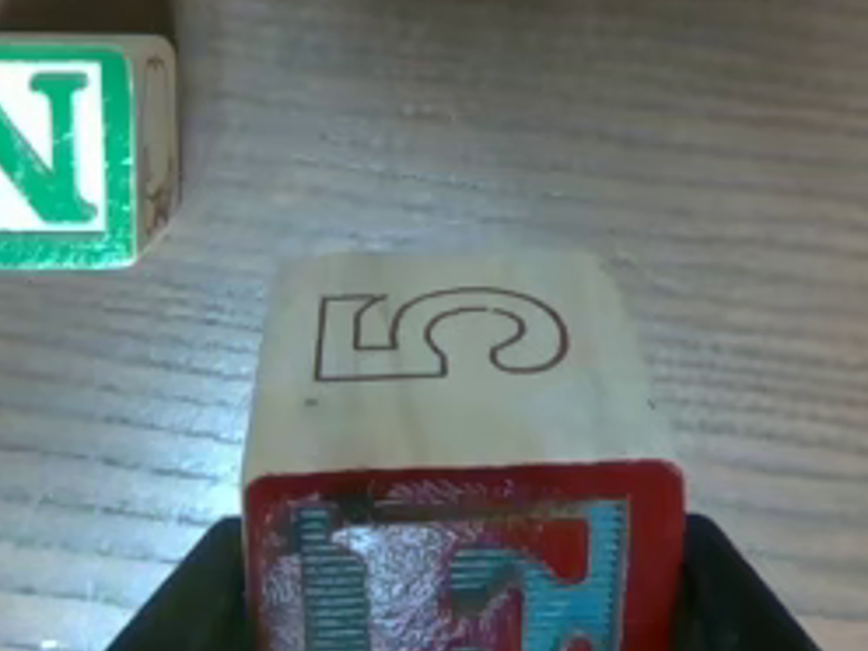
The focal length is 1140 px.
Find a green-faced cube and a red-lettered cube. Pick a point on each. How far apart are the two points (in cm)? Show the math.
Green-faced cube: at (36, 113), depth ~ 14.5 cm
Red-lettered cube: at (467, 502), depth ~ 7.6 cm
Offset across the image ~ 6.1 cm
Depth offset = 14.5 - 7.6 = 6.9 cm
Straight-line distance = sqrt(offset across the image**2 + depth offset**2) = sqrt(6.1**2 + 6.9**2) = 9.2 cm
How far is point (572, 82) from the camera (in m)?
0.177
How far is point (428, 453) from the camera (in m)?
0.078
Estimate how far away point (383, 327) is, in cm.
9.2
